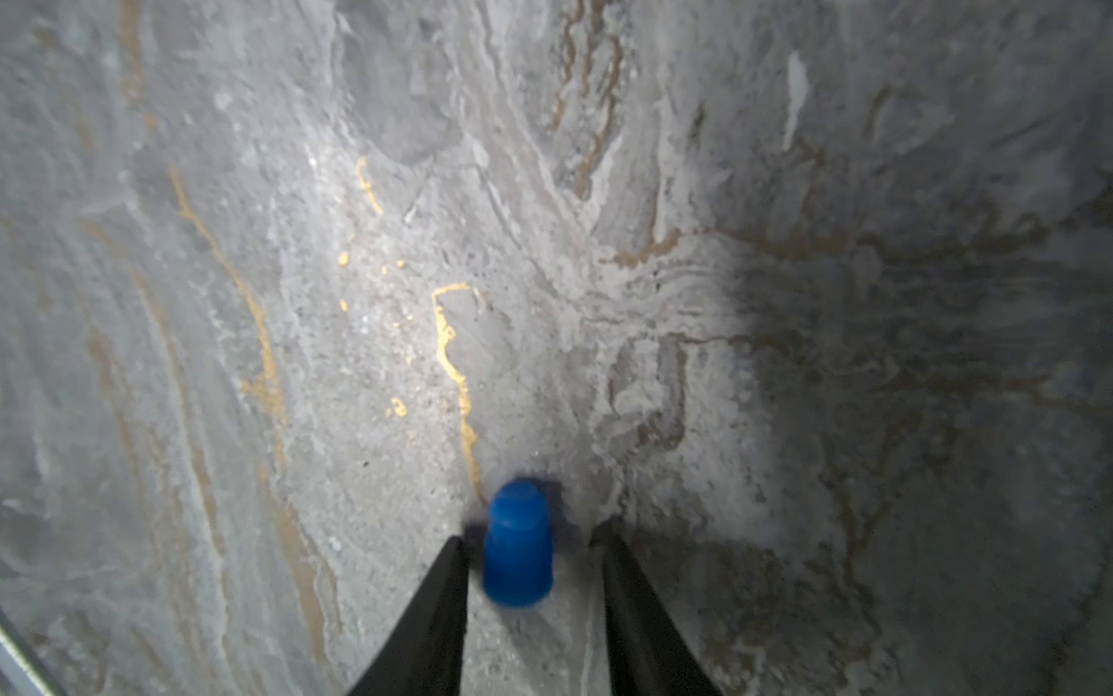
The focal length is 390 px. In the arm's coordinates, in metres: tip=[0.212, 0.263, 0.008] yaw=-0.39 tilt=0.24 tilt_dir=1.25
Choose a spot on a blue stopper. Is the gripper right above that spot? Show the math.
Blue stopper: at (519, 537)
Going straight down, the gripper lands at: (542, 563)
Gap right in the image ≈ -0.005 m
Gap up in the image ≈ 0.012 m
Image right, in the arm's axes = (cos(yaw), sin(yaw)) = (cos(-0.39), sin(-0.39)) = (0.925, -0.380)
Image up, in the arm's axes = (-sin(yaw), cos(yaw)) = (0.380, 0.925)
Move = gap right * image right + gap up * image up = -0.005 * (0.925, -0.380) + 0.012 * (0.380, 0.925) = (0.000, 0.013) m
Target = tip + move = (0.212, 0.263) + (0.000, 0.013) = (0.212, 0.276) m
Length of the move = sqrt(0.000^2 + 0.013^2) = 0.013 m
Lined up (within 0.02 m)? 0.013 < 0.02, so yes
